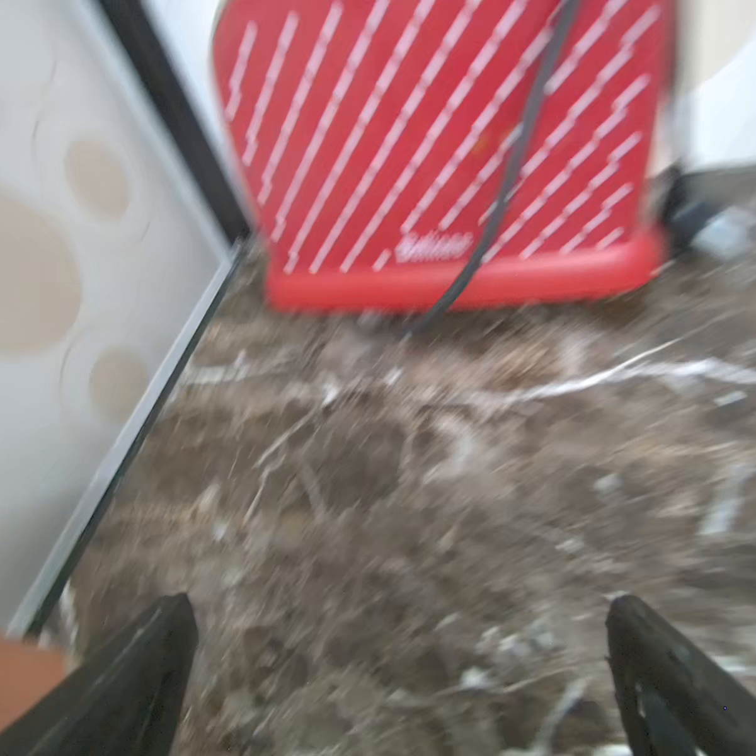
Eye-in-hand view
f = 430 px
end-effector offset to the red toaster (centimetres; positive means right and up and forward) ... (2, 9, 20)
